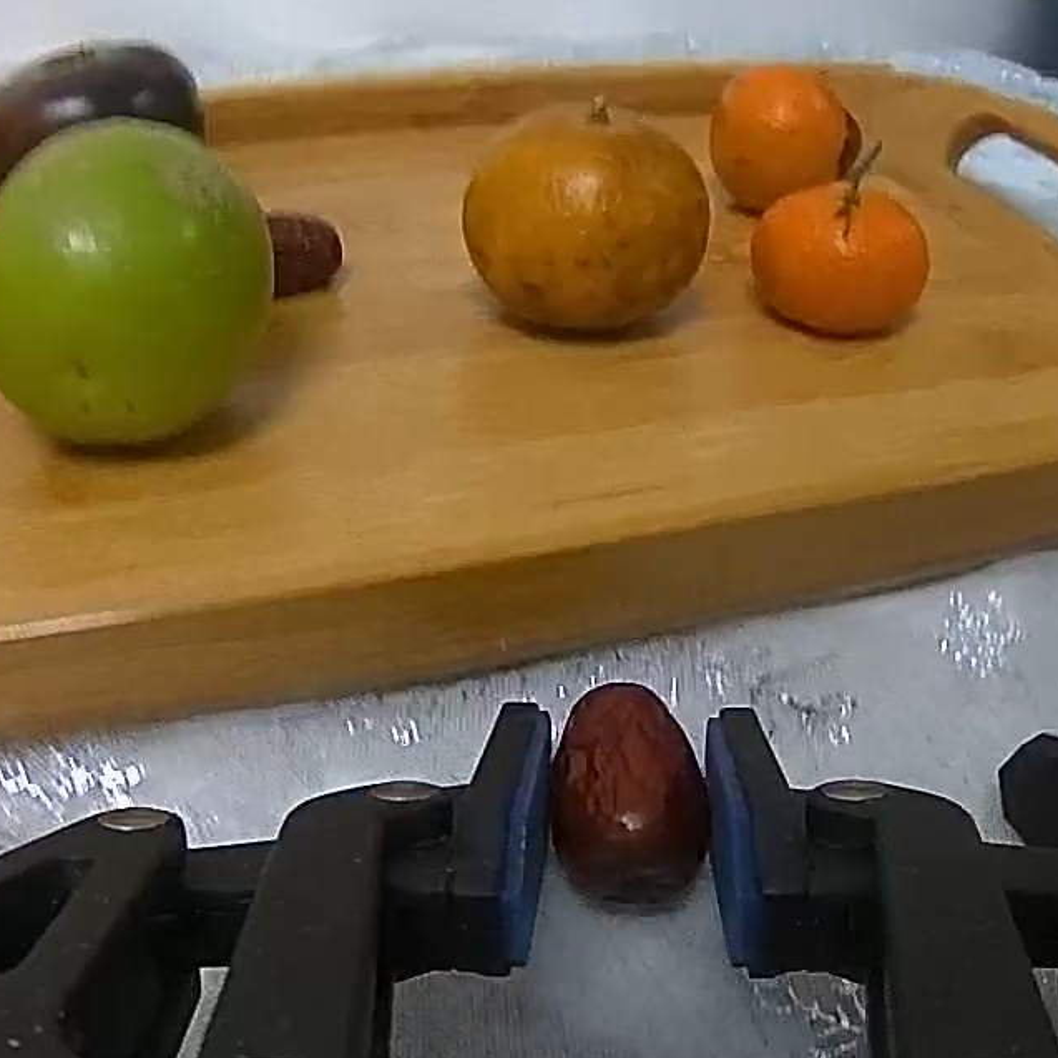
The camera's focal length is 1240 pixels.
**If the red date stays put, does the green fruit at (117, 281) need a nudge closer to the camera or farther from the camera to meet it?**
closer

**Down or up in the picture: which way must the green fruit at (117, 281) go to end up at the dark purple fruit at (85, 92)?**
up

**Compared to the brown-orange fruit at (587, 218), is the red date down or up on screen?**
down

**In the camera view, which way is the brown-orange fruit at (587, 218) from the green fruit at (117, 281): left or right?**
right

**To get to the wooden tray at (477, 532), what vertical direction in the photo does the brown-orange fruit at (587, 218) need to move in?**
down

